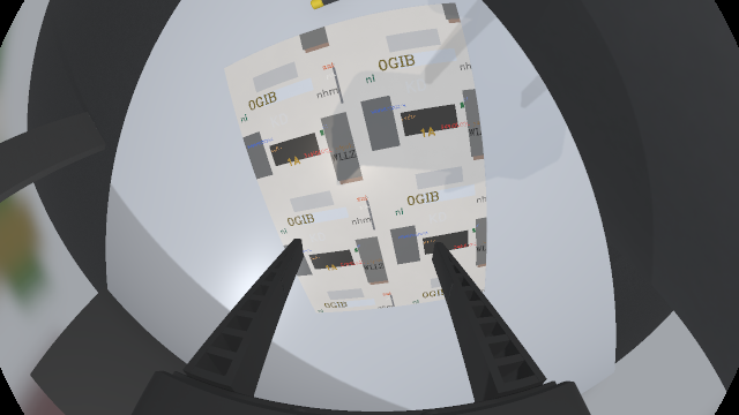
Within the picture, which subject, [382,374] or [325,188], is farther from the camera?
[382,374]

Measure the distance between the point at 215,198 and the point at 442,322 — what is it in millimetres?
310

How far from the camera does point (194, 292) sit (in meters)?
0.315

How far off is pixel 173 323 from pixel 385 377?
17.59 inches

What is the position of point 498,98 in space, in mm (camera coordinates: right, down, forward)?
(108, -92, 177)

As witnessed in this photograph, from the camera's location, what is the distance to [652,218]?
0.388 m

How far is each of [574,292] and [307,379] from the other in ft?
1.582

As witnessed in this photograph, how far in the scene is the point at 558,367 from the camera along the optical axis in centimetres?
35.6

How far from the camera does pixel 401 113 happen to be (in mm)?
191

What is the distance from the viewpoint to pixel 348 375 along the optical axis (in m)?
0.368

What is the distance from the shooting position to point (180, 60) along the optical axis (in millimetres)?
175

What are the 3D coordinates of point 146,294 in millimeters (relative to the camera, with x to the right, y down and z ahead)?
(-466, 182, 353)

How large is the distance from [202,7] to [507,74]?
0.964 ft

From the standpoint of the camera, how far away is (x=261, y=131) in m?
0.205

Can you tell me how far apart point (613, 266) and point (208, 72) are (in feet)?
7.235

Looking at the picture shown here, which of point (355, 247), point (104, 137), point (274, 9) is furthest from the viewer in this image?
point (104, 137)

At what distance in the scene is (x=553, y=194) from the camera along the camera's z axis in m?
0.207

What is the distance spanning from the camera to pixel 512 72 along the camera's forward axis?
0.166 meters

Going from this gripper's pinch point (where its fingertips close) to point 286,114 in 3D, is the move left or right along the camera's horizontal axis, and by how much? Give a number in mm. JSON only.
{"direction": "left", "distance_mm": 70}

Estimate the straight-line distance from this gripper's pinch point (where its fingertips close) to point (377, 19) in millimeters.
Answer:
176

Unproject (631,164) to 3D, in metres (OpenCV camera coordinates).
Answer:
(0.708, -0.117, 0.404)

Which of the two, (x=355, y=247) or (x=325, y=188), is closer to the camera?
(x=325, y=188)

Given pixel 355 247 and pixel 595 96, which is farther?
pixel 595 96

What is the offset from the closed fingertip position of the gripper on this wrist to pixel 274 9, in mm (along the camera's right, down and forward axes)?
(-81, -196, 7)

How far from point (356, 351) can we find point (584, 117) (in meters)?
0.830

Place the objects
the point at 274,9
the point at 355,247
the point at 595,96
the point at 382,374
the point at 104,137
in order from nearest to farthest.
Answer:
the point at 274,9
the point at 355,247
the point at 382,374
the point at 595,96
the point at 104,137

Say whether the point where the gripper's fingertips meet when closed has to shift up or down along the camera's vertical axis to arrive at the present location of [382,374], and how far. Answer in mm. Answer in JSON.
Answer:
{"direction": "down", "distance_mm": 255}
